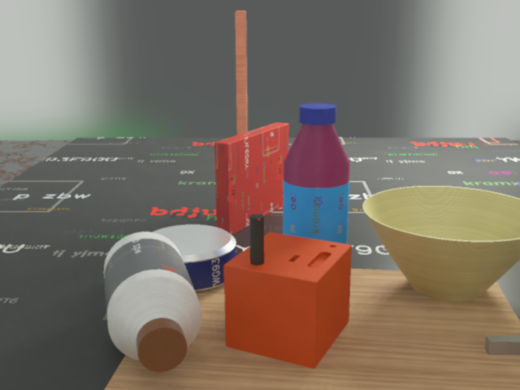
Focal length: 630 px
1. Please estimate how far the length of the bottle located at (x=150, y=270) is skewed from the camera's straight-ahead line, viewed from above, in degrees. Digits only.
15
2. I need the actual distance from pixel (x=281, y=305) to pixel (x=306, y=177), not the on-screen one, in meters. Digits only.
0.13
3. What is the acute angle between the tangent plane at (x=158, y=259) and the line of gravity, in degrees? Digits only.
78
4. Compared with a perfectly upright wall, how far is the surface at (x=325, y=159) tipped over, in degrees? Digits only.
26
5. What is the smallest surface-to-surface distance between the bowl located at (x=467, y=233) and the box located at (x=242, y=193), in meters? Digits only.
0.16
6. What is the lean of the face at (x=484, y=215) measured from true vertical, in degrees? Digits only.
32
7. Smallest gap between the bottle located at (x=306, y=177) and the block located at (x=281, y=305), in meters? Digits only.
0.04
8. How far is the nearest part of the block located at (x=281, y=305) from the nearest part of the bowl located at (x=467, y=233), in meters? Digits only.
0.04
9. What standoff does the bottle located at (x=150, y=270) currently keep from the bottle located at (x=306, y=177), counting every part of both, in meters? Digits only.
0.09
